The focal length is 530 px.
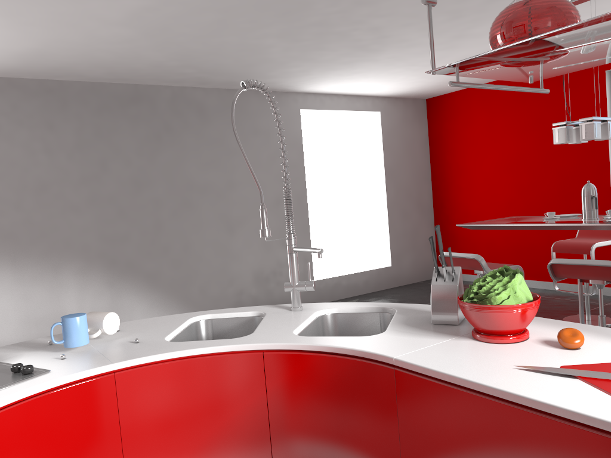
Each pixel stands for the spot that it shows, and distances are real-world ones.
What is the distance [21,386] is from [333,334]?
1.12 meters

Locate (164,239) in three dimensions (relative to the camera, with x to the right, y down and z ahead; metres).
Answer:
(-1.46, 0.11, 5.46)

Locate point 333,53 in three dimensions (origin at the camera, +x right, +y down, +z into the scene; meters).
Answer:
(0.25, -1.58, 4.75)

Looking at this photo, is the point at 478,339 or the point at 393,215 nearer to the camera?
the point at 478,339

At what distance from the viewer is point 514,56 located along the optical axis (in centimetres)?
125

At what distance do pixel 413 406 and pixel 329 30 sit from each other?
3.35 meters

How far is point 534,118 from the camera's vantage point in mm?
6262

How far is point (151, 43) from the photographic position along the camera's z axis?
4040mm

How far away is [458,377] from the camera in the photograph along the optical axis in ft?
4.11

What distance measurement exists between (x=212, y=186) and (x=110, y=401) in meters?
4.31

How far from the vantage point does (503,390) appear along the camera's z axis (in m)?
1.15

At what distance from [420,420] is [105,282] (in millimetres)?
4385

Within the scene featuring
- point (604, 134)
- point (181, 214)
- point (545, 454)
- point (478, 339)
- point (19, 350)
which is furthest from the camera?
point (181, 214)

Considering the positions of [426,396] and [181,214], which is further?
[181,214]

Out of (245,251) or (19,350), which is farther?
(245,251)

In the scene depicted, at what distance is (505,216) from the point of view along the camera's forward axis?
673cm

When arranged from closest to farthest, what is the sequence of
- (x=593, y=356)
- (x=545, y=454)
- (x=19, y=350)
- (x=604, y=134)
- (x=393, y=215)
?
(x=545, y=454), (x=593, y=356), (x=19, y=350), (x=604, y=134), (x=393, y=215)

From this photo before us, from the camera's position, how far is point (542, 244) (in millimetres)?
6342

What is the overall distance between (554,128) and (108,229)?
4026 millimetres

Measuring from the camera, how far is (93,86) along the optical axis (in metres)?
5.07

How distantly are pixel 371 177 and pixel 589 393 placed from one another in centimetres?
641

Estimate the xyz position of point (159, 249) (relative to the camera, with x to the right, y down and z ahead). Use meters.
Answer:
(-1.50, 0.21, 5.44)

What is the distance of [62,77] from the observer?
481 centimetres
